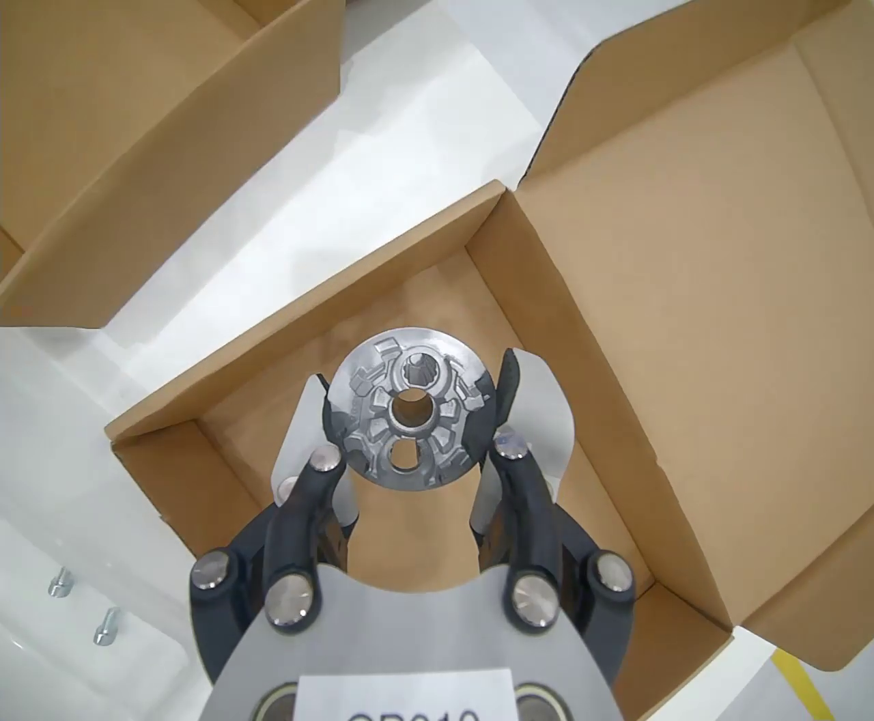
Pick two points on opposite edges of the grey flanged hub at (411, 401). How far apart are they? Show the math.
Real span ≈ 5.8 cm
Opposite edges: (404, 490), (417, 328)
Apparent span = √((417 - 404)² + (490 - 328)²) = 163 px
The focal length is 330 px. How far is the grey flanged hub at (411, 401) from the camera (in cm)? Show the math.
Depth = focal length × real span / apparent span = 330 × 5.8 / 163 = 11.7 cm
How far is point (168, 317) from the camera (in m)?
0.19
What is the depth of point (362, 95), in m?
0.20
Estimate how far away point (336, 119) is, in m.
0.20
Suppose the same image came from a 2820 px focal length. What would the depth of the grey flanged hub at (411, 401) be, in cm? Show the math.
Depth = focal length × real span / apparent span = 2820 × 5.8 / 163 = 100.3 cm
